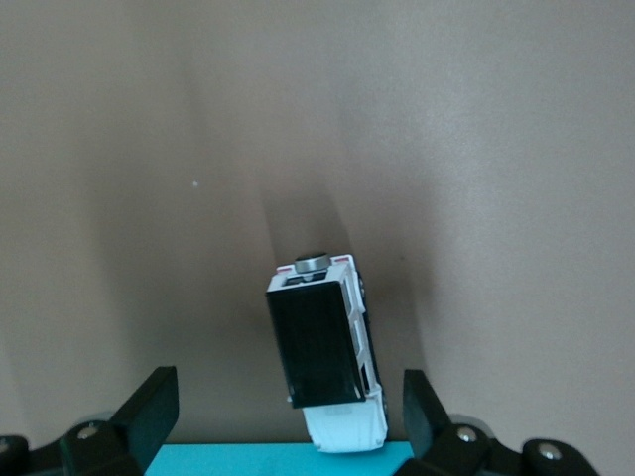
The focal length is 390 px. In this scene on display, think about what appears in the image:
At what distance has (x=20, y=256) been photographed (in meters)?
0.300

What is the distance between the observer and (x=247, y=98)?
0.816 ft

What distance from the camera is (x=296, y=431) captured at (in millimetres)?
276

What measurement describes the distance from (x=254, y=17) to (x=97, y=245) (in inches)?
7.73

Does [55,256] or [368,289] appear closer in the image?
[368,289]

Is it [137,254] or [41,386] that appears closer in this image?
[137,254]

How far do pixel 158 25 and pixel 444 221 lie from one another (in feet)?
0.744

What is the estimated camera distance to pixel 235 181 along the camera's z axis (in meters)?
0.258

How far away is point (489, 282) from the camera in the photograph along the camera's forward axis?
237 millimetres

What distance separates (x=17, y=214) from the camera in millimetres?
295

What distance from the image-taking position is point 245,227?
26.1 centimetres

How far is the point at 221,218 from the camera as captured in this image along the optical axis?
0.264 metres

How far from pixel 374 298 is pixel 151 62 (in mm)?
218

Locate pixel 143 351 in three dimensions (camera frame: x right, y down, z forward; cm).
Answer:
(-13.5, 8.5, 29.1)

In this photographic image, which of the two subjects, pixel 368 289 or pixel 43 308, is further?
pixel 43 308

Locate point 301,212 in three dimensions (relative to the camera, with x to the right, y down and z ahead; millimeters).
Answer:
(-12, -18, 253)

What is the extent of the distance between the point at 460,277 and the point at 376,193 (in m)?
0.074
